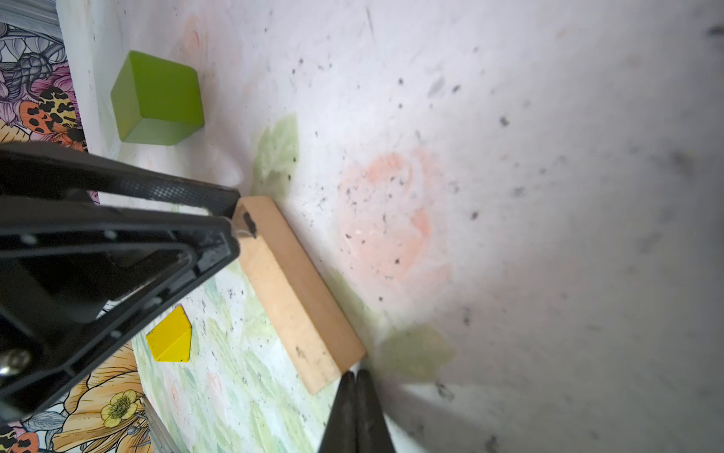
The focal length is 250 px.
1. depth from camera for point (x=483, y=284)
6.3 cm
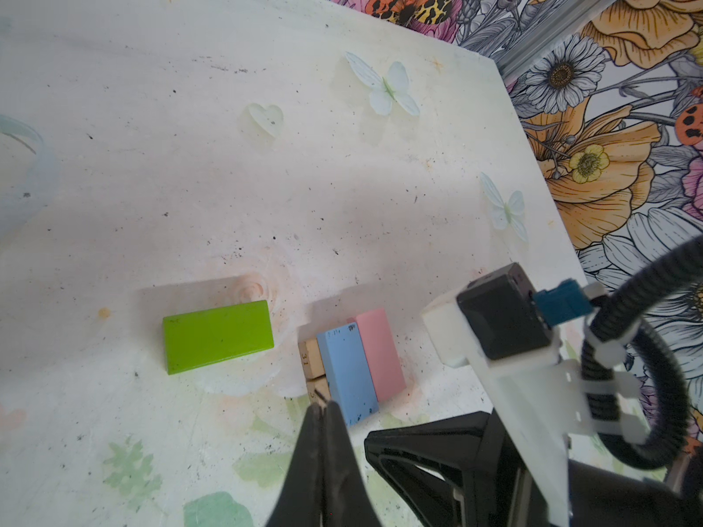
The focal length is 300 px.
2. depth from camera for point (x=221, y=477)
17.7 cm
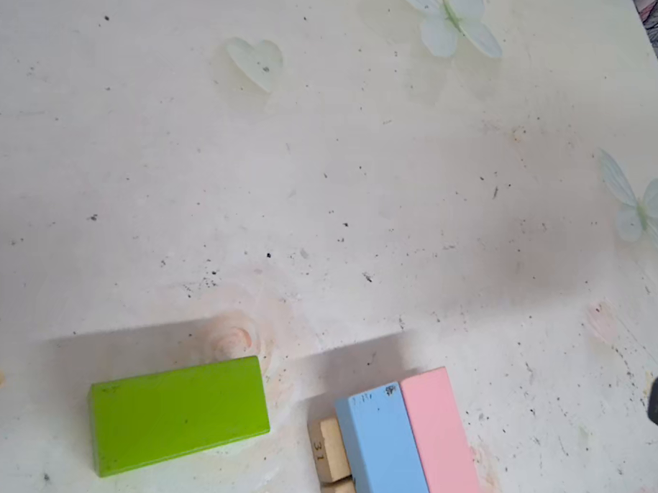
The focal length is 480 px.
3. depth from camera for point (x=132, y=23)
25.8 cm
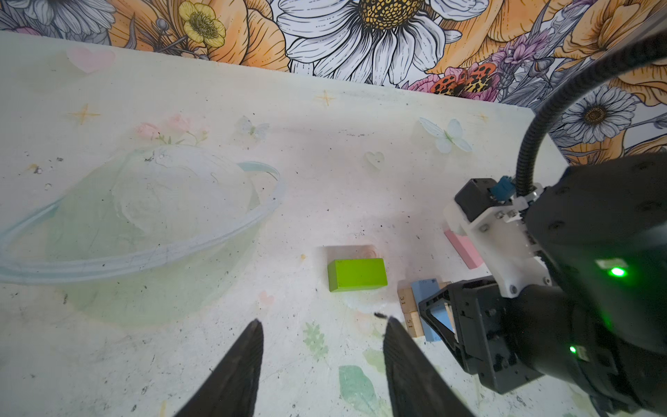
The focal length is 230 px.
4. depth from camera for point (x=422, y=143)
43.2 cm
